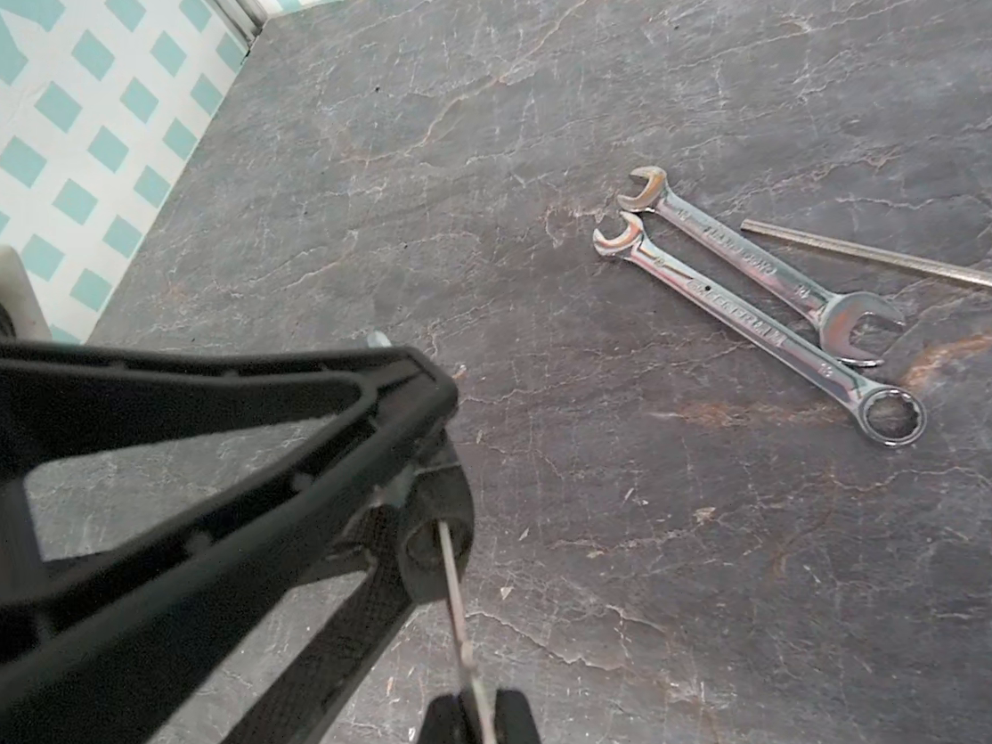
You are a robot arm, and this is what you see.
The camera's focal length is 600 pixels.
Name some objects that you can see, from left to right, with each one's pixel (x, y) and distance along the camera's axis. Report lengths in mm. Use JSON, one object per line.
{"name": "silver metal wrench", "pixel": [833, 315], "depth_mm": 239}
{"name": "silver metal wrench", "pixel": [858, 394], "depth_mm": 221}

